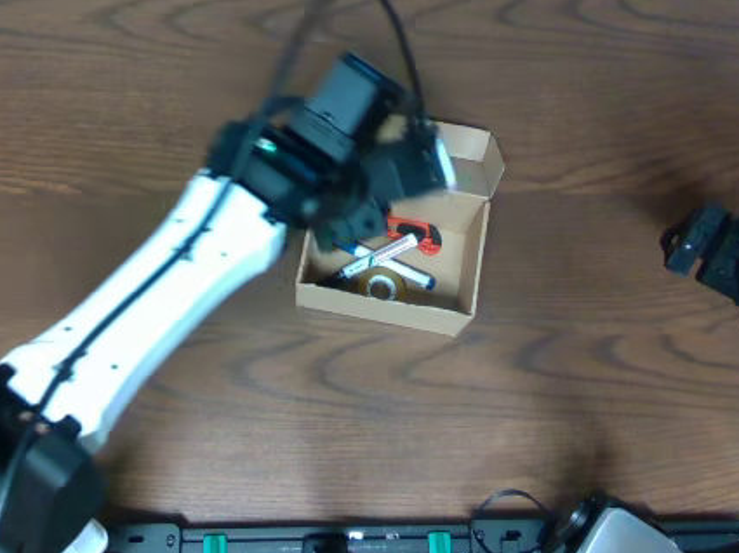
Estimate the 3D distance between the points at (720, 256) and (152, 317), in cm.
49.8
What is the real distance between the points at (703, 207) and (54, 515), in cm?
57.9
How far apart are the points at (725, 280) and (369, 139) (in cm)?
34.6
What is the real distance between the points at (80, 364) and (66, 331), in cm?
2.2
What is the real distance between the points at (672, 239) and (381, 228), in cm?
30.2
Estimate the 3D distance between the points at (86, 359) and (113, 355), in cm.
1.5
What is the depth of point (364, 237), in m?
0.67
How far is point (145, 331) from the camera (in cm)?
44.2
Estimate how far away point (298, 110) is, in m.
0.56
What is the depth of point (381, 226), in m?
0.67
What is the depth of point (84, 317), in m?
0.44
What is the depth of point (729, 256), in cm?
67.6
